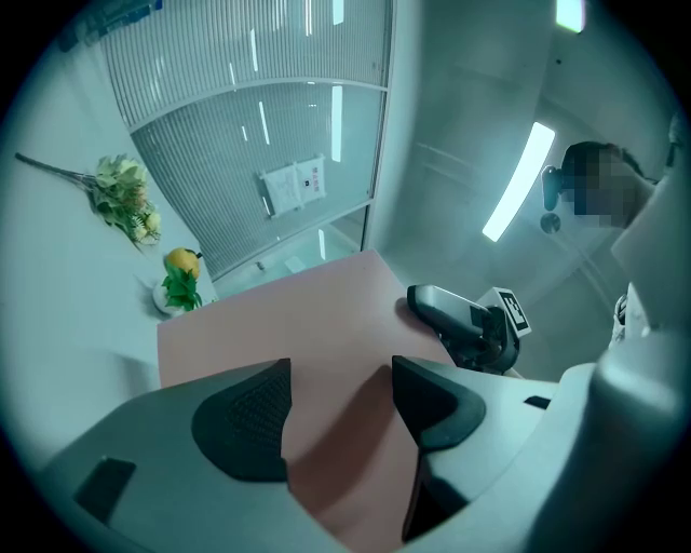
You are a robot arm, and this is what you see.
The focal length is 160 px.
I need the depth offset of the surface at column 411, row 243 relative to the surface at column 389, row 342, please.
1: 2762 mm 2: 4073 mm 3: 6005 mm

1

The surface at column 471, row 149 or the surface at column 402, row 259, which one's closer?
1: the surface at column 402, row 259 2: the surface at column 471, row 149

2

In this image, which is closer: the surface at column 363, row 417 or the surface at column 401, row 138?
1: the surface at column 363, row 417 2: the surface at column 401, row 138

1

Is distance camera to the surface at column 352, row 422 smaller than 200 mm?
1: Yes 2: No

1

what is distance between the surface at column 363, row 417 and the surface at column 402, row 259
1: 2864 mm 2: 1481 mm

1

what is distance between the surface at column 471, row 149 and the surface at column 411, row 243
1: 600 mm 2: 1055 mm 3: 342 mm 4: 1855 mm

4

